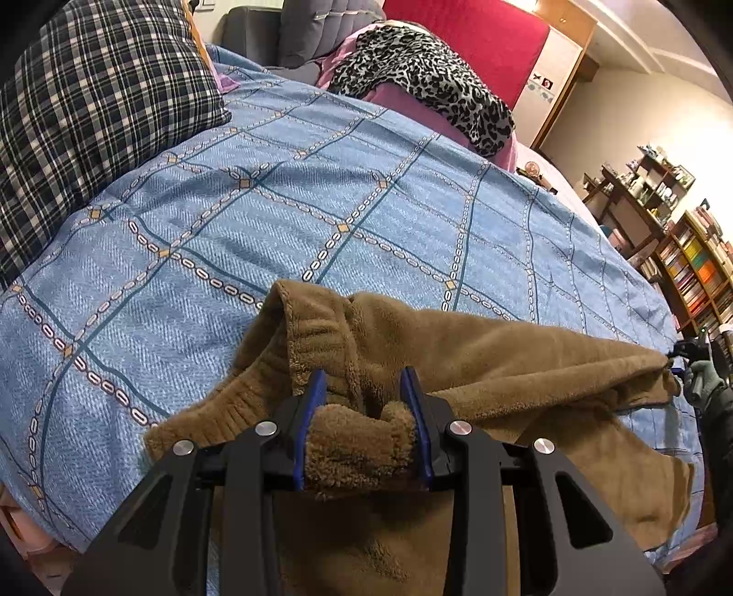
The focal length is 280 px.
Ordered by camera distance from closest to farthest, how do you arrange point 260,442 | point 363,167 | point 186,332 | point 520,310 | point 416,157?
point 260,442 → point 186,332 → point 520,310 → point 363,167 → point 416,157

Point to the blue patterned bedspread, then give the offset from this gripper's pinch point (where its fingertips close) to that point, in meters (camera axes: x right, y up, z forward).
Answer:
(320,206), offset (-0.049, 0.146, 0.179)

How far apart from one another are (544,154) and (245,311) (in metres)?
6.288

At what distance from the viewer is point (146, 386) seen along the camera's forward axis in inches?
5.48

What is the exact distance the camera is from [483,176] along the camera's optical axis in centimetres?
50.6

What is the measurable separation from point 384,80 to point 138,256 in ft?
3.031

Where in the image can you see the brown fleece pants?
(457, 357)

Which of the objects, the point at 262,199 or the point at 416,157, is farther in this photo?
the point at 416,157

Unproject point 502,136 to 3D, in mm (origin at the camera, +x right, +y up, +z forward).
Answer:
(496, 594, 791)

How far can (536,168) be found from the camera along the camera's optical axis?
129.4 cm

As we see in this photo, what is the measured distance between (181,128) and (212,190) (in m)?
0.166

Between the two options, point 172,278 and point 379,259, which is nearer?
point 172,278

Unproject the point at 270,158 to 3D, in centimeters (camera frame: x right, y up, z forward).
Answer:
(-12.6, 19.6, 33.4)

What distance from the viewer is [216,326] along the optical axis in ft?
0.638

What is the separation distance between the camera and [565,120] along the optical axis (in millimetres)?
3540

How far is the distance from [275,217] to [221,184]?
0.083m

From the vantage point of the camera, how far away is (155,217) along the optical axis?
8.75 inches

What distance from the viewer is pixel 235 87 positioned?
463 mm

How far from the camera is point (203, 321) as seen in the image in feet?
0.630
